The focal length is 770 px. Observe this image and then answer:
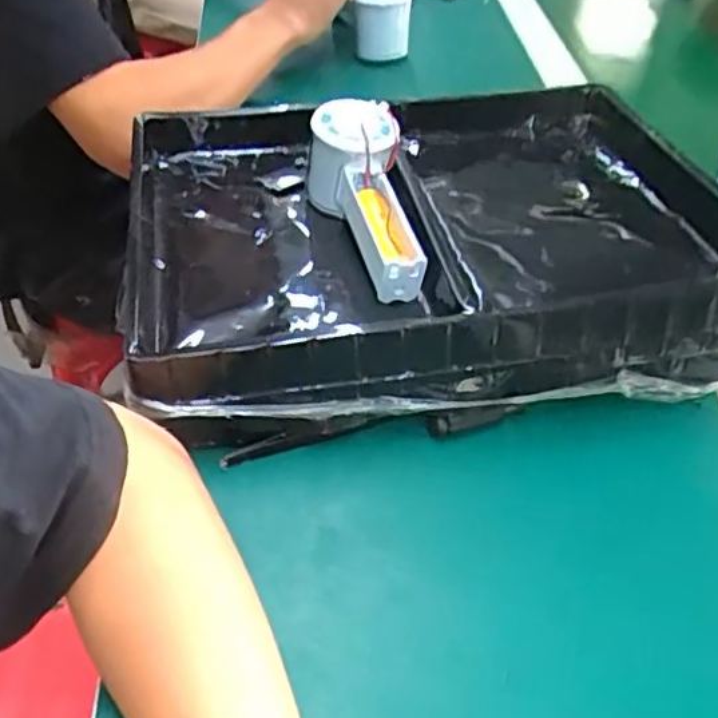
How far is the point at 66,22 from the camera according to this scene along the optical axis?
59.5cm

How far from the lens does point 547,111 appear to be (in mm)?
636

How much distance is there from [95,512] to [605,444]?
0.284m

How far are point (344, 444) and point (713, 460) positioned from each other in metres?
0.204

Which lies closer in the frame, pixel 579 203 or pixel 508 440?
pixel 508 440

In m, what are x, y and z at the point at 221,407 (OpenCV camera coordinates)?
(-0.074, 0.026, 0.405)

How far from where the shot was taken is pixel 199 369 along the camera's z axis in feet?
1.307

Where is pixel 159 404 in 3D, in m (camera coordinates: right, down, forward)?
(-0.106, 0.024, 0.399)

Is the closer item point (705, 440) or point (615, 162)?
point (705, 440)

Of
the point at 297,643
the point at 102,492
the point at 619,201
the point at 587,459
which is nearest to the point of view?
the point at 102,492

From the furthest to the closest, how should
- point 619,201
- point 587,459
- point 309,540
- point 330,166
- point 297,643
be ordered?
point 619,201
point 330,166
point 587,459
point 309,540
point 297,643

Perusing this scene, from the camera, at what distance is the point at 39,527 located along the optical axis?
288mm

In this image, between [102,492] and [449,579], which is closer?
[102,492]

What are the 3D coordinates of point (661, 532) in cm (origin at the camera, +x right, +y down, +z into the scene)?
(15.4, 9.0, 40.2)

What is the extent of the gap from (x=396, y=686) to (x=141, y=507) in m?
0.143

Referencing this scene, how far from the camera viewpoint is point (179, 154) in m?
0.584

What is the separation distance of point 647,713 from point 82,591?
0.839 ft

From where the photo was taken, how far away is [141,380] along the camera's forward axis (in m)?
0.393

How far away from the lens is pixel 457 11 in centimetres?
100.5

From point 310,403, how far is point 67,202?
0.441 metres

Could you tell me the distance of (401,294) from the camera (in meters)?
0.470

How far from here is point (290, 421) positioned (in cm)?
42.1

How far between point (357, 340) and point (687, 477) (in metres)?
0.194
